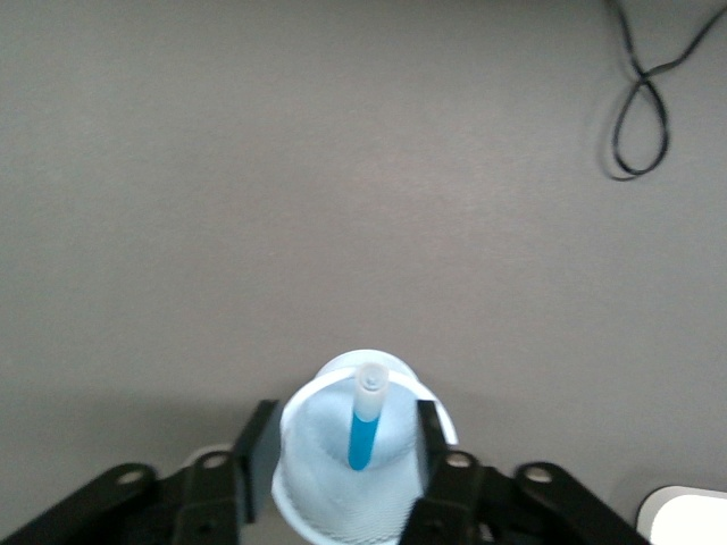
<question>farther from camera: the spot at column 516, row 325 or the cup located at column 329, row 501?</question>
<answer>The spot at column 516, row 325</answer>
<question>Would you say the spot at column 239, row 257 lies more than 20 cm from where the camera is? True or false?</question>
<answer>True</answer>
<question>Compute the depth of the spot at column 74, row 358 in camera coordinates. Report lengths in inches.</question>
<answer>11.7 in</answer>
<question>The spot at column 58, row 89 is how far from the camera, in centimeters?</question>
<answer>30.6 cm</answer>
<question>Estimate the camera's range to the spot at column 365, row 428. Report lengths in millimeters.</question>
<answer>218 mm</answer>
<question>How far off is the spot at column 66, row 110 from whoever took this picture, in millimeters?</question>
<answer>306 mm</answer>
